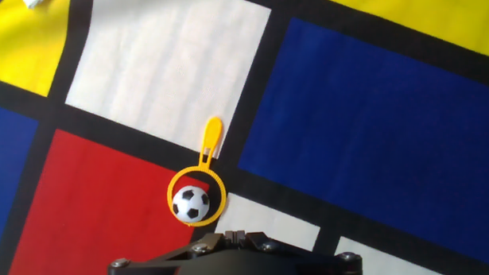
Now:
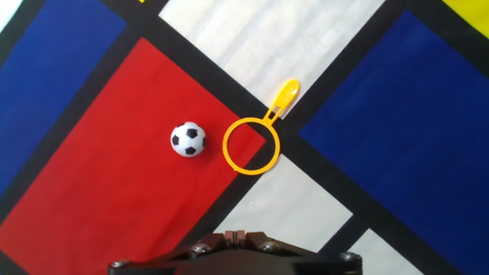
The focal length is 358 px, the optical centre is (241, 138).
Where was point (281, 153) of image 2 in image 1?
[228, 192]
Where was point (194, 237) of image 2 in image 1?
out of view
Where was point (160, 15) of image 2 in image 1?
[66, 102]
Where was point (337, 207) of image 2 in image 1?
[302, 225]
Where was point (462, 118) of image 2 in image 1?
[385, 96]
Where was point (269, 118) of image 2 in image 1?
[204, 161]
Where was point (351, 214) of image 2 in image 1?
[318, 228]
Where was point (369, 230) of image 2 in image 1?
[342, 238]
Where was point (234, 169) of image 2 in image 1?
[189, 225]
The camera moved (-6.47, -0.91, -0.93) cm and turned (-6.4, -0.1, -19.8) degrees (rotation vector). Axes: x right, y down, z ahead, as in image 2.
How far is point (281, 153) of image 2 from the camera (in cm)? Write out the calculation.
In image 1: (228, 192)
Lens distortion: small
Without the rotation = (228, 192) rotated by (6.4, 0.1, 19.8) degrees = (218, 145)
Disparity in x = 218 - 281 = -63 px
Pixels from centre = 218 - 241 = -23 px
Depth = (focal length * move right - pixels from centre * move ahead) / disparity = (358 * (-6.47) - (-23) * (-0.93)) / (-63) = (-2316.26 - 21.39) / (-63) = -2337.65 / (-63) = 37.1 cm
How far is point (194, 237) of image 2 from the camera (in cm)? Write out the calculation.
In image 1: out of view, so can't triangulate
Depth by eye ≈ 39.3 cm
